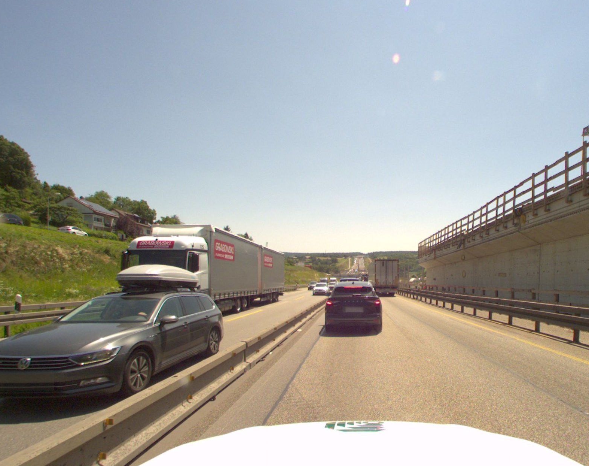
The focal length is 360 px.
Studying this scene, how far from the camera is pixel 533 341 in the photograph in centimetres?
825

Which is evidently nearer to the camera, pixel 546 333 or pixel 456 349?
pixel 456 349

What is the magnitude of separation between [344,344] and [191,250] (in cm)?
836

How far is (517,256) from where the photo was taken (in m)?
19.6

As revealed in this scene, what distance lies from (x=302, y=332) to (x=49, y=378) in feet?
21.9

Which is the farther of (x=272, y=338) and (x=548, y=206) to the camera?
(x=548, y=206)

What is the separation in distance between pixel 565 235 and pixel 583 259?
4.95ft

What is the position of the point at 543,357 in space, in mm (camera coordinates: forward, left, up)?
(6296, -4933, -2405)

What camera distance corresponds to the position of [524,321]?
40.7 feet

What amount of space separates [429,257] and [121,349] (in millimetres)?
38084

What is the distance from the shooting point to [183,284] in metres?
7.99

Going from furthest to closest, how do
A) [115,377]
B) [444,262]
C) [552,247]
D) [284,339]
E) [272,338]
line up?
[444,262] > [552,247] > [284,339] > [272,338] > [115,377]

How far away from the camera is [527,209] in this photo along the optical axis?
54.2 ft

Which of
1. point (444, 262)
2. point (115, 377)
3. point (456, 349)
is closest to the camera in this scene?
point (115, 377)

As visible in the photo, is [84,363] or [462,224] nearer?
[84,363]

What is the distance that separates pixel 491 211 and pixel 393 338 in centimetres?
1551

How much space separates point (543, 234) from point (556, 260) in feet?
4.43

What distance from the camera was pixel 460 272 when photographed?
3090 cm

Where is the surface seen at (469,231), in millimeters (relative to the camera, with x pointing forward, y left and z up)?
(25195, -12789, 161)

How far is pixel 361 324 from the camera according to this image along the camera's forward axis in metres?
10.2

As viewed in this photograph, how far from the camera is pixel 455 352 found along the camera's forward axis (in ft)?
23.6

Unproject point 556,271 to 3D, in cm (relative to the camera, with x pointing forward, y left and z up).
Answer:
(1534, -1229, -171)

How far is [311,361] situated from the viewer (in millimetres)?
7064
